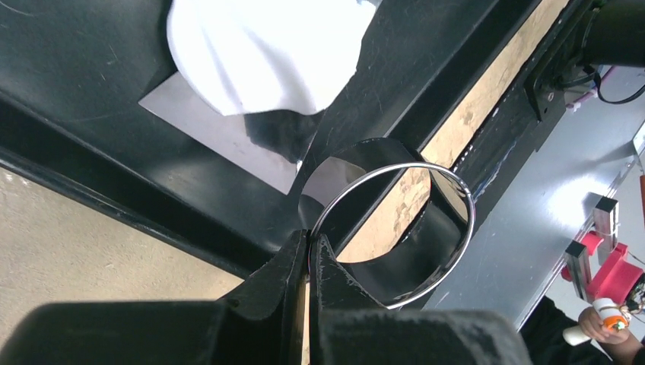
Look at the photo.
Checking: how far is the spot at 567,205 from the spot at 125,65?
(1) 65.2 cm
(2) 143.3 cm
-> 1
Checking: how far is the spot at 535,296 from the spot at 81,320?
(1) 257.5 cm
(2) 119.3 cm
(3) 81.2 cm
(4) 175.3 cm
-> 3
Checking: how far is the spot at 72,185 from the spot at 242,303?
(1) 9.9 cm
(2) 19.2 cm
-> 1
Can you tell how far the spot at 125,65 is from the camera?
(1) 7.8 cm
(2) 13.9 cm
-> 2
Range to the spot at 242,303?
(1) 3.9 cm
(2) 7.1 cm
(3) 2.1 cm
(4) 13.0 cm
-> 2
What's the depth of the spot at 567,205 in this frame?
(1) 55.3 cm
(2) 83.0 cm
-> 1
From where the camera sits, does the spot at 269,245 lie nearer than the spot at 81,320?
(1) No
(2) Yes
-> 1
